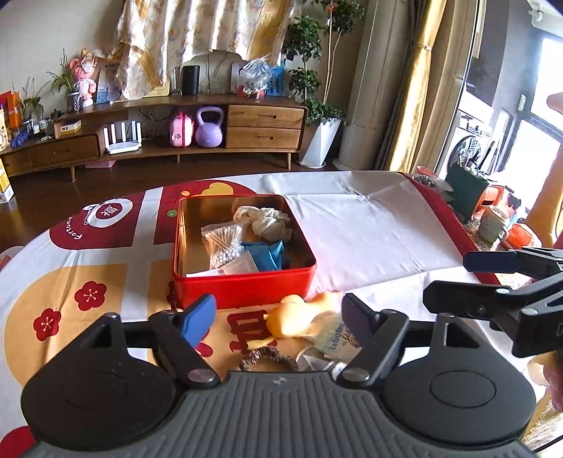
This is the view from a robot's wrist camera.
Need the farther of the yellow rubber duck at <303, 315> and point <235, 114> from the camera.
point <235, 114>
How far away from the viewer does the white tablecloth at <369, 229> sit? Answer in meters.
around 0.522 meters
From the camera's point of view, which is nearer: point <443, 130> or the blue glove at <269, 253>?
the blue glove at <269, 253>
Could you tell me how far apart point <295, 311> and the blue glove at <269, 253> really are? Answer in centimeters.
around 9.0 centimeters
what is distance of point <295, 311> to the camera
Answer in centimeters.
around 30.3 centimeters
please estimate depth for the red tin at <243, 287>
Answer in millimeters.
around 309 millimeters
